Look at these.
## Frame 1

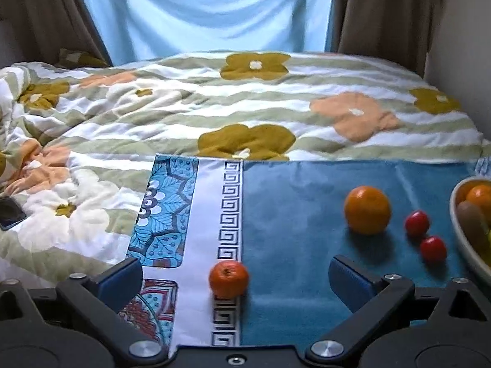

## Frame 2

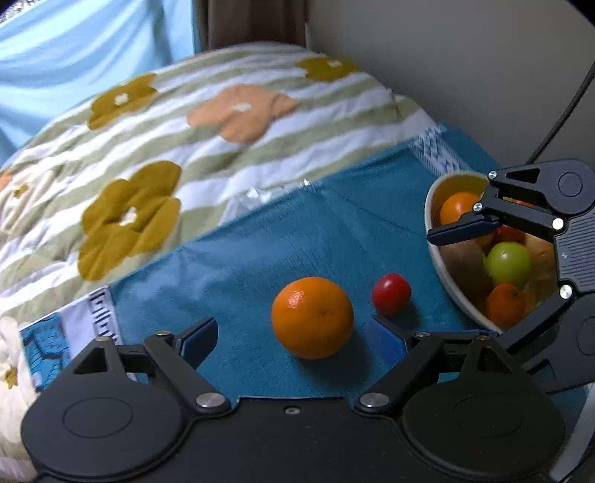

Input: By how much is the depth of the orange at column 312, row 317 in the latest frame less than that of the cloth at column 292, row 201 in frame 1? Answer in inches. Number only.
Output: 8.4
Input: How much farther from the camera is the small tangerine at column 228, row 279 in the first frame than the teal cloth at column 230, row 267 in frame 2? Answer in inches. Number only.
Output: 1.6
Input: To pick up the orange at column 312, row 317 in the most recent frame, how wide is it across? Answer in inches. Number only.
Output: 2.2
